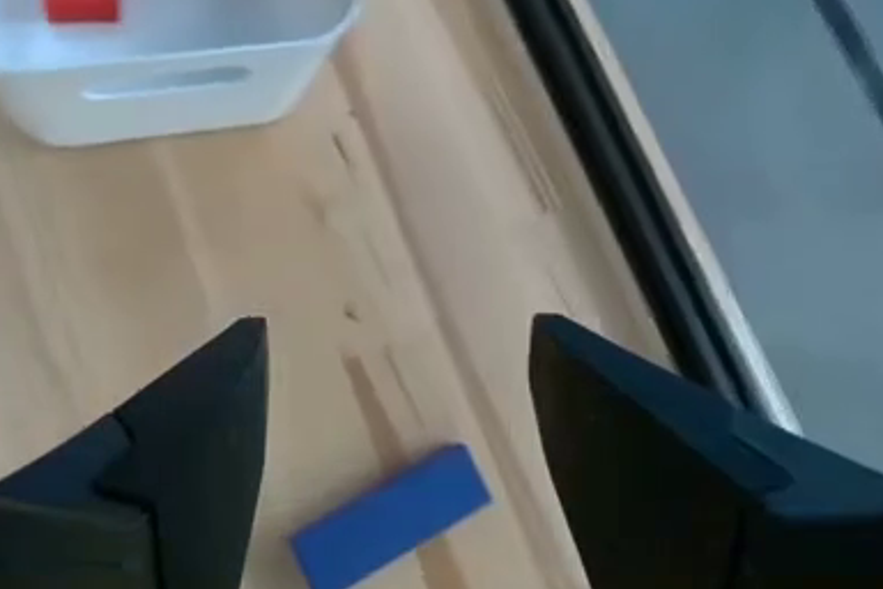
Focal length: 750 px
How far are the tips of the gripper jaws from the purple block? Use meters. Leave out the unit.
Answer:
0.190
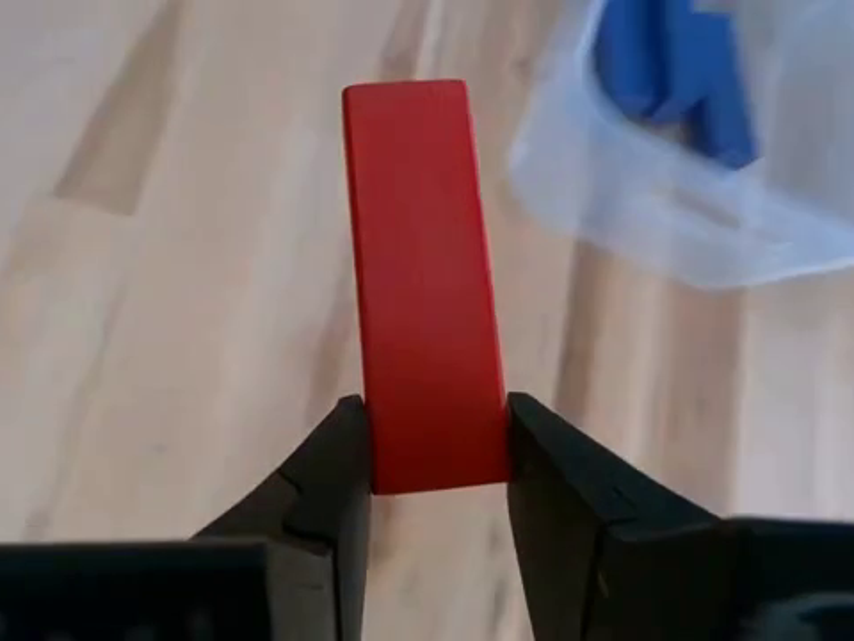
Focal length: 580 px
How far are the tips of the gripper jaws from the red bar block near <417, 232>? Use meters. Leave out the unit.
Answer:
0.035
